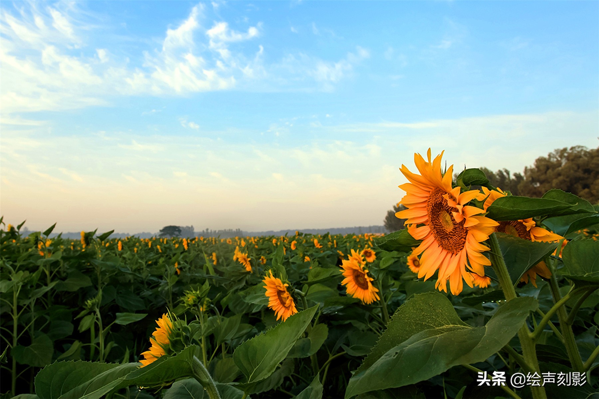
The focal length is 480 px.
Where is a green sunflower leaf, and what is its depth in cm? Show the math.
Pixel: (433, 341)
Edges: (348, 383), (537, 303)
Size in the image = √((537 - 348)² + (383 - 303)²) = 205 px
Real size ≈ 22.1 cm
Depth = focal length · real size / size in the image = 480 · 22.1 / 205 = 51.7 cm
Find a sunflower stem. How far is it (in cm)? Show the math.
Pixel: (564, 322)
Edges: (547, 258), (577, 370)
Size in the image = √((577 - 547)² + (370 - 258)²) = 116 px
Real size ≈ 16.4 cm
Depth = focal length · real size / size in the image = 480 · 16.4 / 116 = 67.9 cm
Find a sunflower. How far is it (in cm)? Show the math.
Pixel: (444, 225)
Edges: (417, 153), (471, 286)
Size in the image = √((471 - 417)² + (286 - 153)²) = 144 px
Real size ≈ 21.2 cm
Depth = focal length · real size / size in the image = 480 · 21.2 / 144 = 70.7 cm
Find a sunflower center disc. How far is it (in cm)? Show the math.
Pixel: (445, 223)
Edges: (432, 191), (458, 252)
Size in the image = √((458 - 432)² + (252 - 191)²) = 66 px
Real size ≈ 9.9 cm
Depth = focal length · real size / size in the image = 480 · 9.9 / 66 = 72.0 cm
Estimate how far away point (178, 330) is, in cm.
60.4
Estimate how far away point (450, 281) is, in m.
0.705
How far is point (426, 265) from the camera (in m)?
0.727
